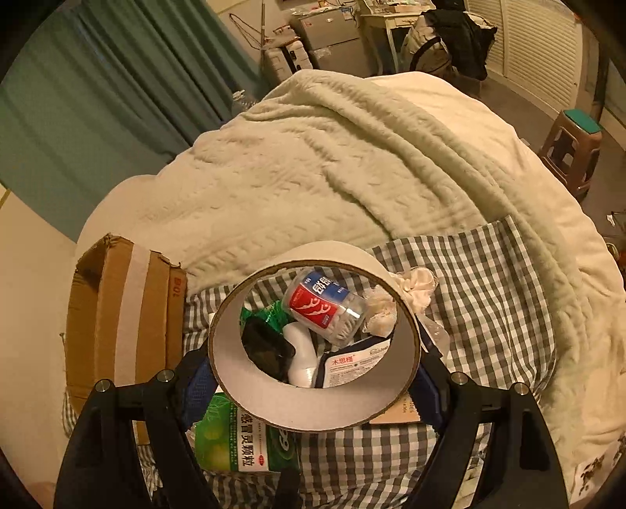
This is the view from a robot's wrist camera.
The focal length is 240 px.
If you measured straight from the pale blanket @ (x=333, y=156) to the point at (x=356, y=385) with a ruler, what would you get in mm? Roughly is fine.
357 millimetres
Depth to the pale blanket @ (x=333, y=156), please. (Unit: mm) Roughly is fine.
373 millimetres
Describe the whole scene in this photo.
A black two-fingered gripper holds a large pale ring, like a roll of tape, above a bed. Beneath and around it are a clear bottle with a red and blue label, a green printed box, a cardboard box and other small items on a checked cloth. Behind the bed are a green curtain, a suitcase, a chair with clothes on it and a small stool.
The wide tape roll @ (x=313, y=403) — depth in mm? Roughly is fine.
101 millimetres
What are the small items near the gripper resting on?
They are resting on a black-and-white checked cloth spread on a bed.
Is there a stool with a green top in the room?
Yes, a brown stool with a green top stands on the right side.
